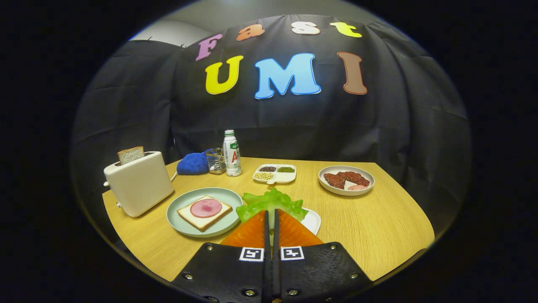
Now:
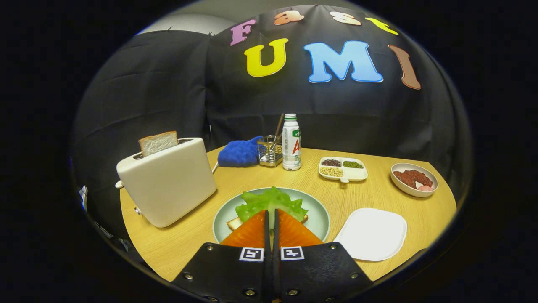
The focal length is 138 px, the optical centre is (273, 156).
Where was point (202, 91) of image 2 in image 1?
[167, 106]
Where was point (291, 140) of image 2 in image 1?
[229, 151]
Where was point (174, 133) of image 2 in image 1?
[141, 147]
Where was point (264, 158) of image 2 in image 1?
[212, 167]
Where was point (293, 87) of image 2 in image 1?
[242, 103]
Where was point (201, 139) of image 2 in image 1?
[160, 153]
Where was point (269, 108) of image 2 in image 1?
[222, 123]
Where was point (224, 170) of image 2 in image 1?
[181, 177]
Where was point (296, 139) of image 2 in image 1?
[234, 150]
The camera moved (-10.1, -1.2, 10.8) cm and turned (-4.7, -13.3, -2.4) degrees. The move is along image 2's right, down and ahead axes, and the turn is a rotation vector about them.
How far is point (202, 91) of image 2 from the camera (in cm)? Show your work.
Same point in image 1: (167, 106)
Lens distortion: too large to triangulate
Estimated depth ~ 92.5 cm
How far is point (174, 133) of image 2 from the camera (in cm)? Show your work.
Same point in image 1: (141, 147)
Lens distortion: too large to triangulate
Estimated depth ~ 27.8 cm
